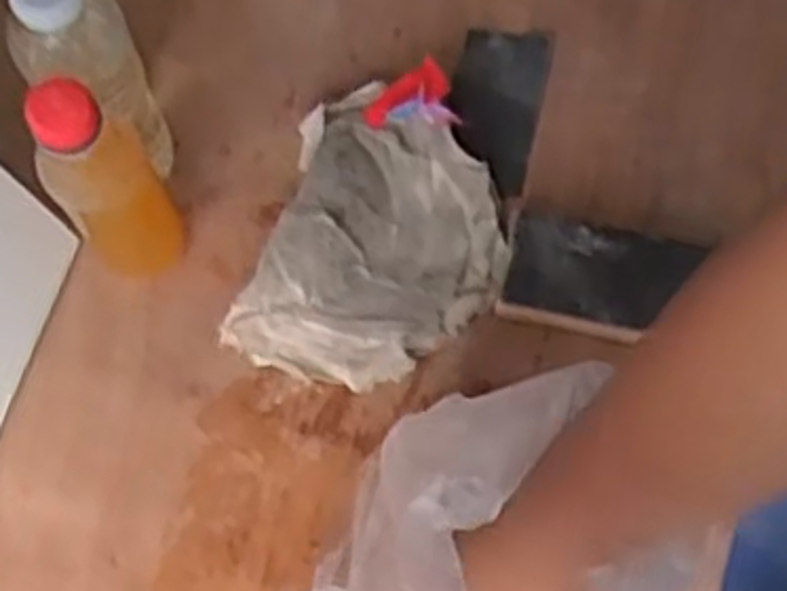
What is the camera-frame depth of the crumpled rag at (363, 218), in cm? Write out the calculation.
Edge pixels: (433, 109), (324, 382)
Real span across the line of sight ≈ 16.4 cm
Apparent span = sqrt((433 - 324)^2 + (382 - 109)^2) = 294 px
Focal length ≈ 1260 px
Depth = focal length * real span / apparent span = 1260 * 16.4 / 294 = 70.3 cm
